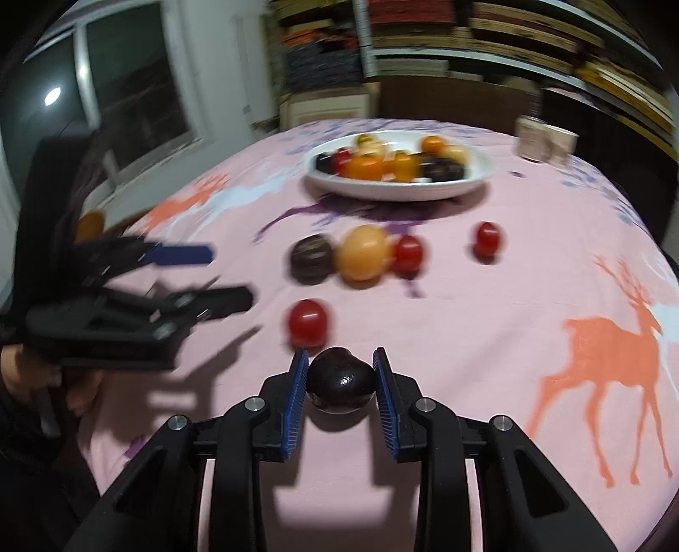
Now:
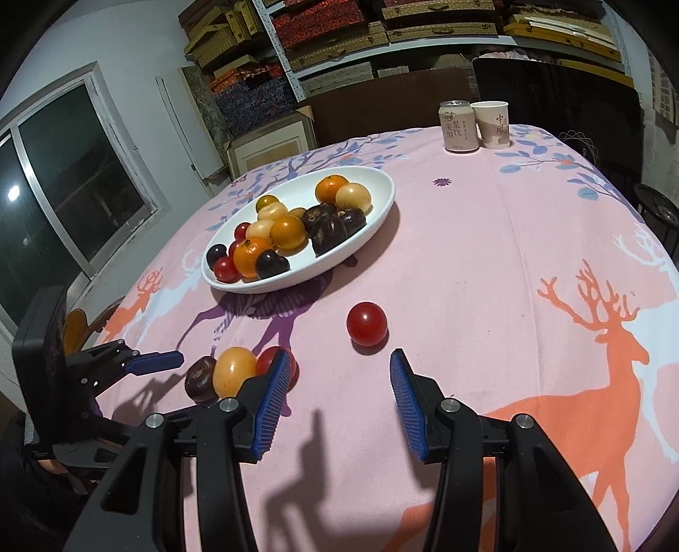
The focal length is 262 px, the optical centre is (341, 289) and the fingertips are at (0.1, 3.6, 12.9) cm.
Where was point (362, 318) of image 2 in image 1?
[489, 232]
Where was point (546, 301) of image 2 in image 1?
[599, 267]
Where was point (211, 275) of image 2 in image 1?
[320, 173]
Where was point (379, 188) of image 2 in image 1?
[477, 157]
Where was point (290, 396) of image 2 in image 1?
[424, 282]
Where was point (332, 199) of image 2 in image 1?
[434, 153]
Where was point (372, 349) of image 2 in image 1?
[494, 260]
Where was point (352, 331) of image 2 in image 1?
[479, 241]
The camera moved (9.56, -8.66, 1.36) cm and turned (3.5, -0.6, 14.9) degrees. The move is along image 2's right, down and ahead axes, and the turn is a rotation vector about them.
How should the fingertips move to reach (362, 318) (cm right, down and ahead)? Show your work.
Match in image 1: (489, 232)
Lens distortion: too large to triangulate
Estimated depth ≈ 17.5 cm
Right of the camera = (x - centre x) × depth / focal length = (362 - 341) × 17.5 / 262 = 1.4 cm
Down from the camera = (y - centre y) × depth / focal length = (318 - 289) × 17.5 / 262 = 1.9 cm
Offset = (right, down, depth) - fingertips = (1.4, 1.9, 17.5) - (0.1, 3.6, 12.9) = (1.3, -1.7, 4.6) cm
Between the fingers? no
